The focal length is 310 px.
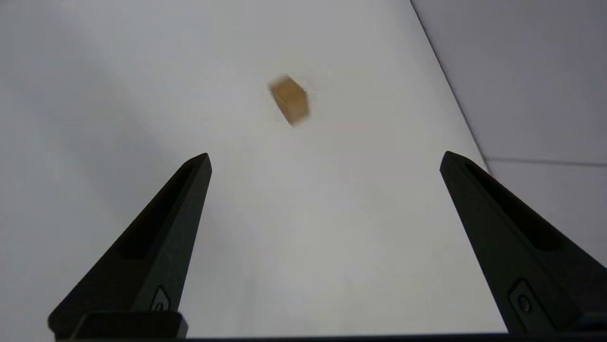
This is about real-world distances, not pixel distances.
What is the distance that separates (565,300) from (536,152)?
14.61 inches

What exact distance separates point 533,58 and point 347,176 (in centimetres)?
22.1

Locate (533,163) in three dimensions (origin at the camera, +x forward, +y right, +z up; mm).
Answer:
(374, 278, 14)

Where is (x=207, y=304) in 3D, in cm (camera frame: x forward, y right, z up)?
(31.4, -10.4, -13.3)

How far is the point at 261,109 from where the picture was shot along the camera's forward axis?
1.041ft

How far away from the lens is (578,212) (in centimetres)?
36.6

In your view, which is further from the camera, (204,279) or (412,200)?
(412,200)

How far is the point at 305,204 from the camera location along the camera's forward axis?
0.344 meters

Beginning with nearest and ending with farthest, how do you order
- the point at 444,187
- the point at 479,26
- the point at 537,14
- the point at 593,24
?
the point at 593,24 < the point at 537,14 < the point at 479,26 < the point at 444,187

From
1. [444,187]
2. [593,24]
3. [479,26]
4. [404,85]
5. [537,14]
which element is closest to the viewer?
[593,24]

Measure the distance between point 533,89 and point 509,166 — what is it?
12.3 cm

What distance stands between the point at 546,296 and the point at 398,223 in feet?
1.083

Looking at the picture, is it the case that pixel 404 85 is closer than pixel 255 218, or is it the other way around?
pixel 255 218

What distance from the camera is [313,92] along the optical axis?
0.336 meters

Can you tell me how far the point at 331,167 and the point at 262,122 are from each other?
0.094 meters

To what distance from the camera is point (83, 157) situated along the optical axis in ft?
0.867

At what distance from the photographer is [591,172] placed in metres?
0.324

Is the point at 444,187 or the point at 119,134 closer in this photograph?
the point at 119,134

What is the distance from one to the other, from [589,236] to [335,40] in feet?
1.278

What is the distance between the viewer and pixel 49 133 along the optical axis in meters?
0.254

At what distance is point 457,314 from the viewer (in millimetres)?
447

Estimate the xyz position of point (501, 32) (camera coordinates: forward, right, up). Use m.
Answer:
(0.309, 0.197, 0.146)

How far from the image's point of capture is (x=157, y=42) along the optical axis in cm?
27.8
